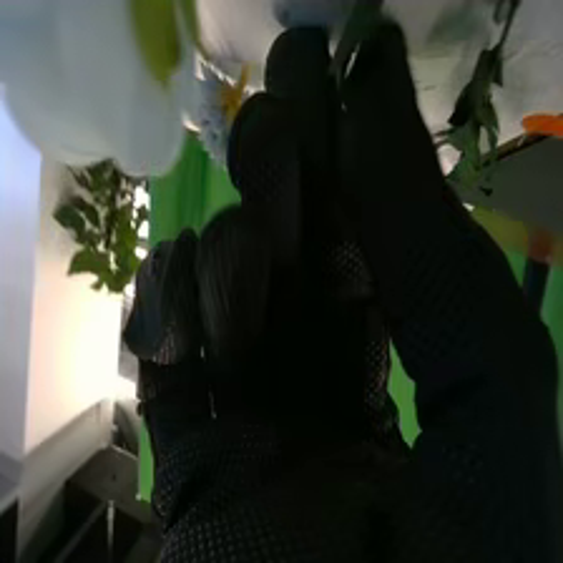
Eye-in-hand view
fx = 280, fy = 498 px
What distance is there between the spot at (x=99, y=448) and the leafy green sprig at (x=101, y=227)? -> 1.48 m
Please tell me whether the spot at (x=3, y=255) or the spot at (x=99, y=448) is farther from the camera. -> the spot at (x=99, y=448)
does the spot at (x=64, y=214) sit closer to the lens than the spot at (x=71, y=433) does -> yep
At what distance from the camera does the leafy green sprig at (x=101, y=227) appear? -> 2.71 m
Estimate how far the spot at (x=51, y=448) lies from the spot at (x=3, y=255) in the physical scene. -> 1.07 m
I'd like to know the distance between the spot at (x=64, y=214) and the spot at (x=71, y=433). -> 1.29 m
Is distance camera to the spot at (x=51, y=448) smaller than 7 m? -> yep
